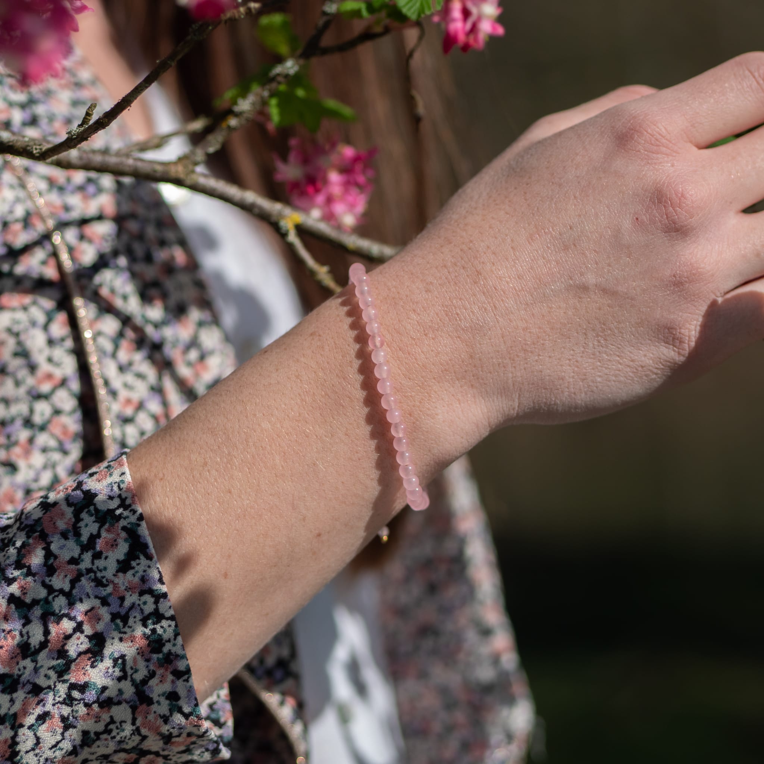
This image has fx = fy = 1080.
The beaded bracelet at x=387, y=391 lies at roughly 242 millimeters from the camera.
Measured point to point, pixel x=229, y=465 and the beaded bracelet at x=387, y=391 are 39 millimeters apart.
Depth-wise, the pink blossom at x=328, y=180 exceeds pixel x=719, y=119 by 93 millimeters.
